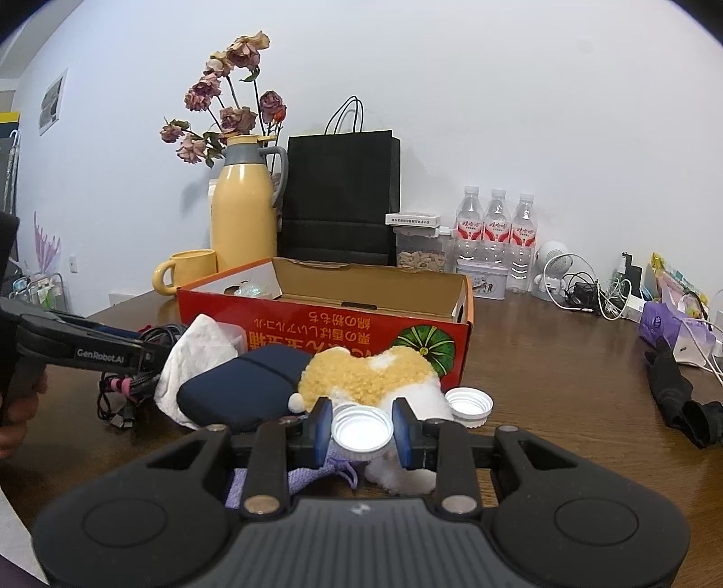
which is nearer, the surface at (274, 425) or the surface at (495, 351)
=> surface at (274, 425)
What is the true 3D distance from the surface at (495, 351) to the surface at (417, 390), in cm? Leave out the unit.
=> 22.5
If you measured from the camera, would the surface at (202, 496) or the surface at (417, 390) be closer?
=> surface at (202, 496)
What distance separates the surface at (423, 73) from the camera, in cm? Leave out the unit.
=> 62.0
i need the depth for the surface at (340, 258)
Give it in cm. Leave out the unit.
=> 71.7
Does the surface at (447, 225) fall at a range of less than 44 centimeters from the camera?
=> no
